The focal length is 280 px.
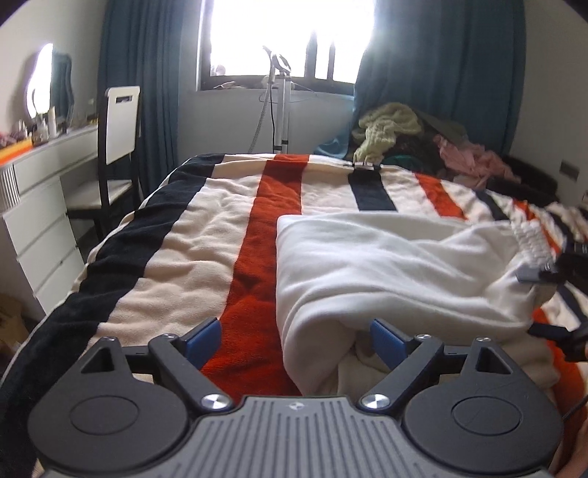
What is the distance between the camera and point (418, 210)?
594mm

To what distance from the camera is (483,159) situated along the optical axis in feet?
4.237

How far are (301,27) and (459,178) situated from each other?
1488 mm

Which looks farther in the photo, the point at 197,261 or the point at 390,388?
the point at 197,261

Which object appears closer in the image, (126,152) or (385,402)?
(385,402)

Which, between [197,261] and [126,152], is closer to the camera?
[197,261]

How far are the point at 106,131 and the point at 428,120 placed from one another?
1.813m

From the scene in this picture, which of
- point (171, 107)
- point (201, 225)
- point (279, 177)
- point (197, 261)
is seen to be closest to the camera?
point (197, 261)

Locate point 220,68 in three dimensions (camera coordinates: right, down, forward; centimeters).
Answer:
(-55.7, -134.9, 158.3)

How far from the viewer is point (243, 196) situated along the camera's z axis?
1.790 feet

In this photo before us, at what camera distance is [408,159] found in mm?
1307

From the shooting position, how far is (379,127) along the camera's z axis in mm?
1405

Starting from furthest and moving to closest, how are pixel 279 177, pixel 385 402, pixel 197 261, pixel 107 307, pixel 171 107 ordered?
pixel 171 107 → pixel 279 177 → pixel 197 261 → pixel 107 307 → pixel 385 402

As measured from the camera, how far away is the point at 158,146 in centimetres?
163.1

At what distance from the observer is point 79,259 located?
103.9 cm

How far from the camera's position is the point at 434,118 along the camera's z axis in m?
1.456

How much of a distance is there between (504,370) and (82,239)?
216.4 centimetres

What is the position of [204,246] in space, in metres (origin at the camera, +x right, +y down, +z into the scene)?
(-0.131, -0.010, 0.371)

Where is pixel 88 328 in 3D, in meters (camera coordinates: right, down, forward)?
(-0.222, 0.079, 0.218)

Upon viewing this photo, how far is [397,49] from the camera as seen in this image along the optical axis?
131.6 cm

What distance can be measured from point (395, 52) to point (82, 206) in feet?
6.772

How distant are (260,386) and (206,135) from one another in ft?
6.157

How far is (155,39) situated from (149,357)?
2113mm
